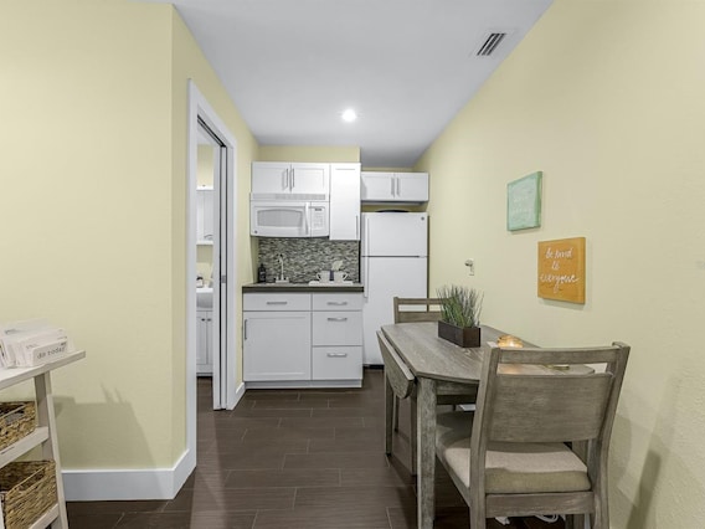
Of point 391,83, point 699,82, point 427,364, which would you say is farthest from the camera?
point 391,83

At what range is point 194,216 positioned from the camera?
7.35 feet

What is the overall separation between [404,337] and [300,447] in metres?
1.01

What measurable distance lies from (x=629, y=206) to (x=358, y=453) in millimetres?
1923

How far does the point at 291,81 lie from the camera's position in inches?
113

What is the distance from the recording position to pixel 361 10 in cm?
208

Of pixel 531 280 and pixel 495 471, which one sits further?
pixel 531 280

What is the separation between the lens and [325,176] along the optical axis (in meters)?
4.19

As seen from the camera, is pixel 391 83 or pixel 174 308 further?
pixel 391 83

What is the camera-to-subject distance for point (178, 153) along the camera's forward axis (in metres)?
2.08

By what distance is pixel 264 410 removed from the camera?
3209mm

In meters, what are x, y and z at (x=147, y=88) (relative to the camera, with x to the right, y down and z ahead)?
(-1.00, -0.86, 1.99)

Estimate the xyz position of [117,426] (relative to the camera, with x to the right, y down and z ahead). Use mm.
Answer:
(-1149, 790, 1987)

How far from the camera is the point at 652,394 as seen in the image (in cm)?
142

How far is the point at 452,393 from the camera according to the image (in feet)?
5.32

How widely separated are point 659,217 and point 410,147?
10.8 ft

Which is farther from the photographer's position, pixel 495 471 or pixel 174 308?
pixel 174 308

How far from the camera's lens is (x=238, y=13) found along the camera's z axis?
2.11 meters

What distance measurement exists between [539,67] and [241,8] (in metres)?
1.57

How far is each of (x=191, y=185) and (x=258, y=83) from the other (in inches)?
44.2

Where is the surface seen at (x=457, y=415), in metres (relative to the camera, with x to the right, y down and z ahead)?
(0.46, 0.67, 1.83)

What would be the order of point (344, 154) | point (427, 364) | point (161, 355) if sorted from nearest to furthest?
1. point (427, 364)
2. point (161, 355)
3. point (344, 154)

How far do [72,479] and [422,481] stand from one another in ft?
5.51
